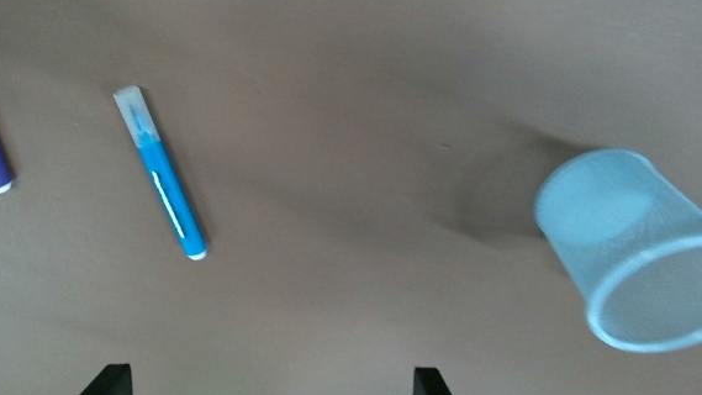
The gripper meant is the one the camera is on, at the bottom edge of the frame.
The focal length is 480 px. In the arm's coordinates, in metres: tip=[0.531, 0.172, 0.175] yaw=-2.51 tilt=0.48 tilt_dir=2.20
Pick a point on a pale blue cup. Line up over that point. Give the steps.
Pale blue cup: at (621, 227)
Where the gripper would land: (289, 144)
Error right in the picture ≈ 0.184 m
Error up in the picture ≈ -0.017 m
Picture right, in the arm's axes = (cos(yaw), sin(yaw)) = (cos(-2.51), sin(-2.51)) = (-0.807, -0.590)
Picture up, in the arm's axes = (-sin(yaw), cos(yaw)) = (0.590, -0.807)
Move = error right × picture right + error up × picture up = 0.184 × (-0.807, -0.590) + (-0.017) × (0.590, -0.807) = (-0.159, -0.095) m
New position = tip + move = (0.531, 0.172) + (-0.159, -0.095) = (0.372, 0.077) m
Length of the move = √((-0.159)² + (-0.095)²) = 0.185 m
Lined up before moving (within 0.02 m)? 0.185 ≥ 0.02, so no
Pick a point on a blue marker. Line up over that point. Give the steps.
Blue marker: at (130, 100)
Where the gripper would land: (289, 144)
Error right in the picture ≈ -0.095 m
Error up in the picture ≈ 0.033 m
Picture right, in the arm's axes = (cos(yaw), sin(yaw)) = (cos(-2.51), sin(-2.51)) = (-0.807, -0.590)
Picture up, in the arm's axes = (-sin(yaw), cos(yaw)) = (0.590, -0.807)
Move = error right × picture right + error up × picture up = -0.095 × (-0.807, -0.590) + 0.033 × (0.590, -0.807) = (0.096, 0.029) m
New position = tip + move = (0.531, 0.172) + (0.096, 0.029) = (0.627, 0.201) m
Length of the move = √(0.096² + 0.029²) = 0.100 m
Lined up before moving (within 0.02 m)? 0.100 ≥ 0.02, so no
